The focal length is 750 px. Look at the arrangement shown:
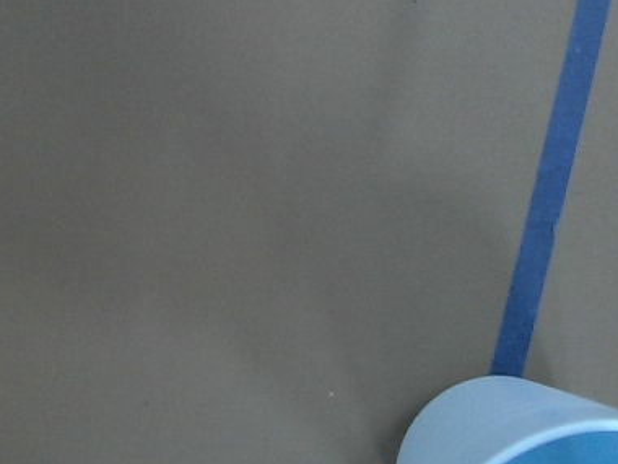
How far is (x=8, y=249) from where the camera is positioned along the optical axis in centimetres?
21.5

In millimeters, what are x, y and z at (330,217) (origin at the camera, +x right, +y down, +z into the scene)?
(6, -4, 217)

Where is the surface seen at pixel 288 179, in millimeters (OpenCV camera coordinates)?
(-6, -15, 216)

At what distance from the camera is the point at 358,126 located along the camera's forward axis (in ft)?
0.705

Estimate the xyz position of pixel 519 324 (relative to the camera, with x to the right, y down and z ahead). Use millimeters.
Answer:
(62, 27, 222)

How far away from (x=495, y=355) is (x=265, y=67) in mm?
107

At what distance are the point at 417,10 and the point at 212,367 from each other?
11.8cm

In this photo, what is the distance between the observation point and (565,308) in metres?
0.222

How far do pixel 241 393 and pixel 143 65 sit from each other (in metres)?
0.097

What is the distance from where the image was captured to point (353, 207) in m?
0.217

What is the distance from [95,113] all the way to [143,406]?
84 mm

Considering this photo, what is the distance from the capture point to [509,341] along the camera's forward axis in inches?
8.77

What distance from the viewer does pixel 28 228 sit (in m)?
0.215

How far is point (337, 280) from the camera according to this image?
8.63 inches

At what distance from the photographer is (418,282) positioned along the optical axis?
0.722ft

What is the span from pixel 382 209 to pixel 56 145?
93 millimetres

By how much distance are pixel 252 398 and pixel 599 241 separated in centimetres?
11.1

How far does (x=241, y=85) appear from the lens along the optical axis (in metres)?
0.213
